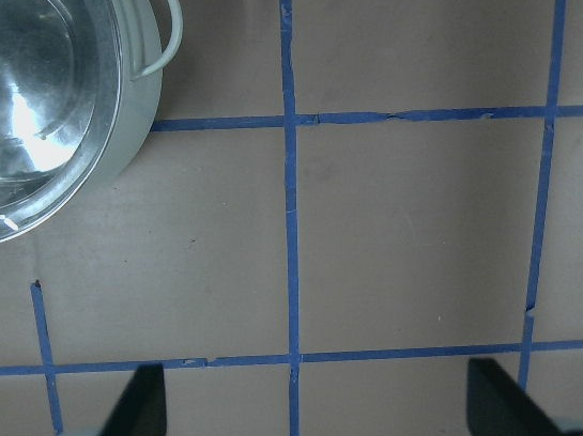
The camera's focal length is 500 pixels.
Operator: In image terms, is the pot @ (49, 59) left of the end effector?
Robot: Yep.
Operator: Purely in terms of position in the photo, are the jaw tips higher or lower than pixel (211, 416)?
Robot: Higher.
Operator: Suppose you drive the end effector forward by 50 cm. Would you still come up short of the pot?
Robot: Nope.
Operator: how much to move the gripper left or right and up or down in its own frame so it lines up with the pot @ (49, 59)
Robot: Left: 18.9 cm and up: 13.6 cm.
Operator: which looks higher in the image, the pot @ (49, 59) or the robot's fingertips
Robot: The pot @ (49, 59).
